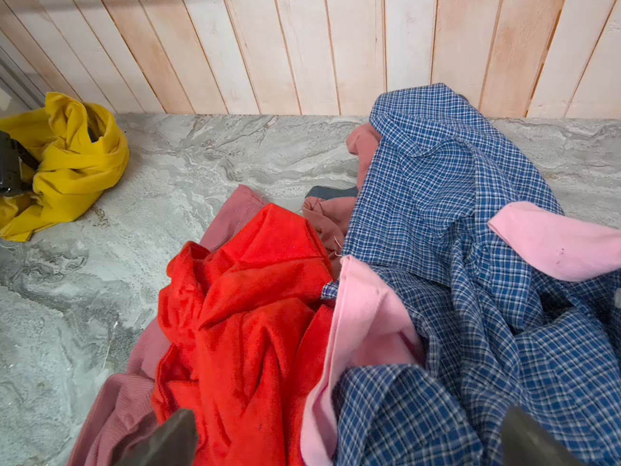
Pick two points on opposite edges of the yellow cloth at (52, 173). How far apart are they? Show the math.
Real size ≈ 17.6 cm
Edges: (39, 230), (70, 98)
Size in the image = √((70 − 39)² + (230 − 98)²) = 136 px
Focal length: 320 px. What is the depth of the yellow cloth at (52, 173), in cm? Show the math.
Depth = focal length × real size / size in the image = 320 × 17.6 / 136 = 41.4 cm
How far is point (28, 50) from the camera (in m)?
0.57
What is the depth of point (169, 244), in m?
0.40
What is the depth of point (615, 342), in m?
0.21
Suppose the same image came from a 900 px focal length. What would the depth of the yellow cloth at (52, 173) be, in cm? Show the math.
Depth = focal length × real size / size in the image = 900 × 17.6 / 136 = 116.5 cm
